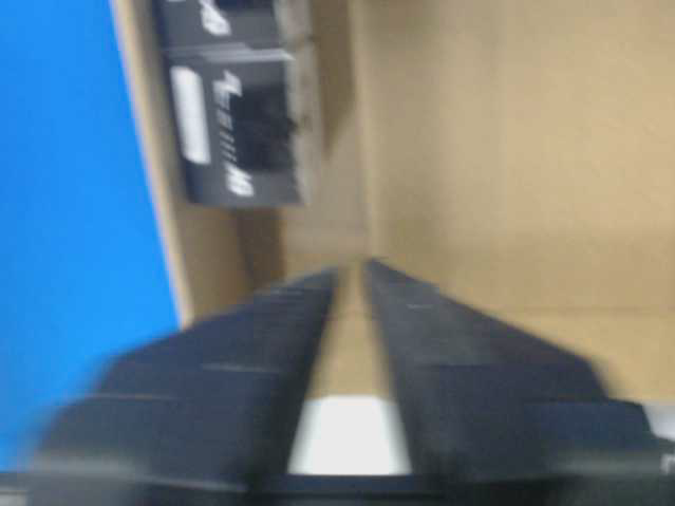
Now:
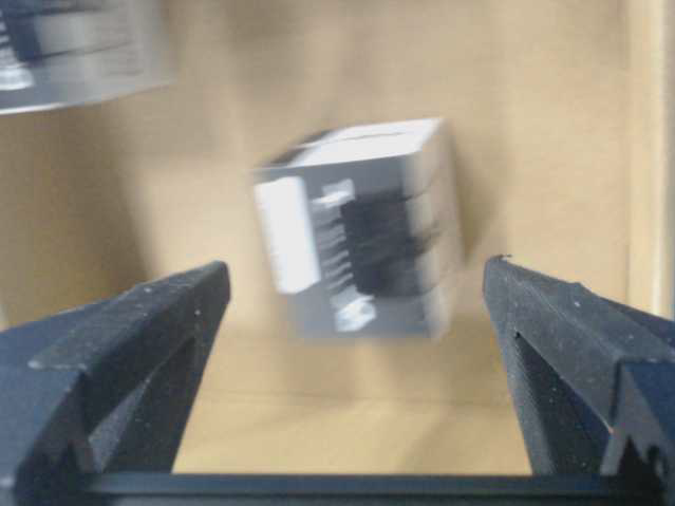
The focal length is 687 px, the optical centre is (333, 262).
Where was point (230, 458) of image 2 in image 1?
[353, 361]
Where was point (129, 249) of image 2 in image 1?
hidden
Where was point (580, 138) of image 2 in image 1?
[658, 82]
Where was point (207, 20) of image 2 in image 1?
out of view
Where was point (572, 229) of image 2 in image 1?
[644, 156]
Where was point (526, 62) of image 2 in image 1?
[621, 20]
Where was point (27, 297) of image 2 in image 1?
[189, 223]
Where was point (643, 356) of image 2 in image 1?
on the gripper
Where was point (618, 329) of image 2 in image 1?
on the gripper
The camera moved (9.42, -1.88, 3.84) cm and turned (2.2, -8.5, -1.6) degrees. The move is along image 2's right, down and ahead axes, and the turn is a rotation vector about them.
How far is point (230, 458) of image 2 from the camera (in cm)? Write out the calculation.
Match in image 1: (353, 361)
Lens distortion: small
Corrected for the turn = (353, 361) rotated by (-2.2, 8.5, 1.6) degrees = (453, 392)
Disparity in x = 453 − 230 = 223 px
Pixels from centre = 453 − 333 = 120 px
Depth = (focal length × move right − pixels from centre × move ahead) ÷ disparity = (687 × 9.42 − 120 × 3.84) ÷ 223 = (6471.54 − 460.8) ÷ 223 = 6010.74 ÷ 223 = 27.0 cm
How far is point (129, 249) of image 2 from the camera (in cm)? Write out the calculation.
Match in image 1: hidden, so can't triangulate
Estimated depth ≈ 29.3 cm
